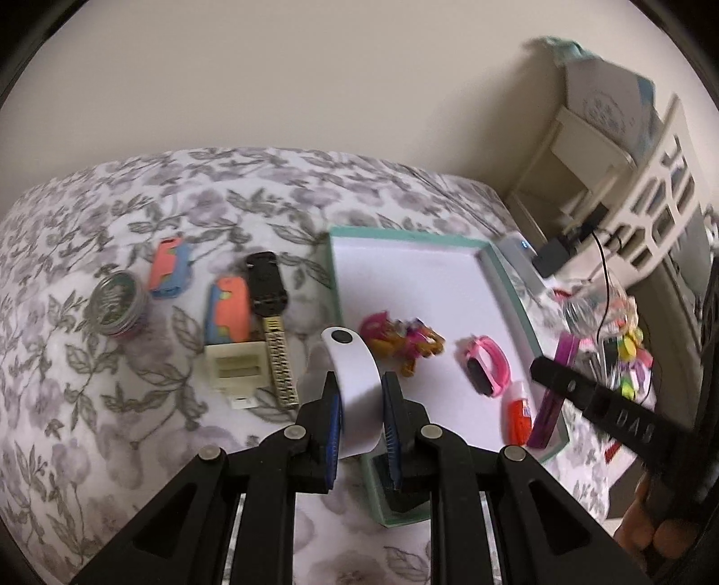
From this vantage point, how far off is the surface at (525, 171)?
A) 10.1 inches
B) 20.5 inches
B
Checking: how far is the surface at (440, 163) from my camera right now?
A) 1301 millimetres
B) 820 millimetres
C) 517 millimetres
C
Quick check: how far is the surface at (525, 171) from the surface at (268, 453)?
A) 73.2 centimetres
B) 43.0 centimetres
A
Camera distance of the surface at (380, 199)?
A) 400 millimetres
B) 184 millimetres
A
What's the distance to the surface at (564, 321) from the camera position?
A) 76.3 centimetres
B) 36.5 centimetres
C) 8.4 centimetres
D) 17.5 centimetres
B
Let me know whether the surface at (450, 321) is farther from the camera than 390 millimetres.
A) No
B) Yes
A
